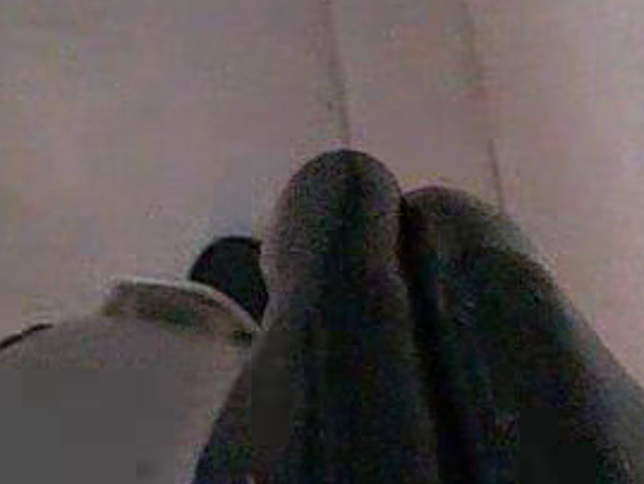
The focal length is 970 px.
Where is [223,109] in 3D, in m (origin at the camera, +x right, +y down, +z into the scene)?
(-0.065, -0.087, 0.633)

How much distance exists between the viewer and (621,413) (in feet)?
0.209

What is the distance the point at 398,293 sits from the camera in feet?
0.240

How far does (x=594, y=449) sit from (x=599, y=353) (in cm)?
1.1

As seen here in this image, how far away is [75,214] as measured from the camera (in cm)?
63.6

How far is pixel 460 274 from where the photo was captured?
0.247 ft

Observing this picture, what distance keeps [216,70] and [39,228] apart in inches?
6.16

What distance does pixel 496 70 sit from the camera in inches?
23.69

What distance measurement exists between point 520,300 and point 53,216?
0.597 metres

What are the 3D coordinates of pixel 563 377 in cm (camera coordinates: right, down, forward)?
(1.6, 0.9, 6.4)

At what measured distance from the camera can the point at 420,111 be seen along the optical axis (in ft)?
2.079

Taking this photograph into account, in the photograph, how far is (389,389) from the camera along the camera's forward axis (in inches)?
2.48

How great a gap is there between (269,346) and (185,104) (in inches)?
22.85

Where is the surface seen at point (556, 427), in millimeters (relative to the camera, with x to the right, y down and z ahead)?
(15, 11, 61)

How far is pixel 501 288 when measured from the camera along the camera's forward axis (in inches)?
2.85

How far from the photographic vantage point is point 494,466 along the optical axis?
0.199 feet
